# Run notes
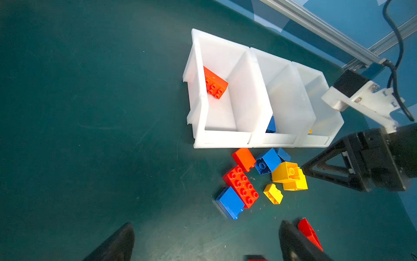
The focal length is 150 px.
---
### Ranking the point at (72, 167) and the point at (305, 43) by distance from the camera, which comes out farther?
the point at (305, 43)

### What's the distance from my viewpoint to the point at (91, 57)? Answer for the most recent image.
23.9 centimetres

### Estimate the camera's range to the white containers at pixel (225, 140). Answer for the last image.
24.4 centimetres

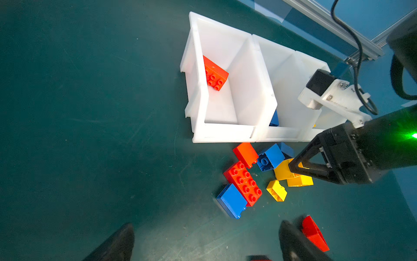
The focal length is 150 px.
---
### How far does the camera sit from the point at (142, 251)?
17.3 centimetres

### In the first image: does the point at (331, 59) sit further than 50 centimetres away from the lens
yep

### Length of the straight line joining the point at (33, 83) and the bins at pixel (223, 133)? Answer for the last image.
25.2 centimetres

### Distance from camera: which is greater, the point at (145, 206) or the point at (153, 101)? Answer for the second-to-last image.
the point at (153, 101)

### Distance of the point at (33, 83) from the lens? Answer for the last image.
18.1 centimetres

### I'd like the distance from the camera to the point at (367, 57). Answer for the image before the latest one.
60.4 centimetres

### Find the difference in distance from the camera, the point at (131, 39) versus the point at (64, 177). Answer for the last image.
8.7 centimetres

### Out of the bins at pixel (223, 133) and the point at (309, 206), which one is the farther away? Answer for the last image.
the point at (309, 206)

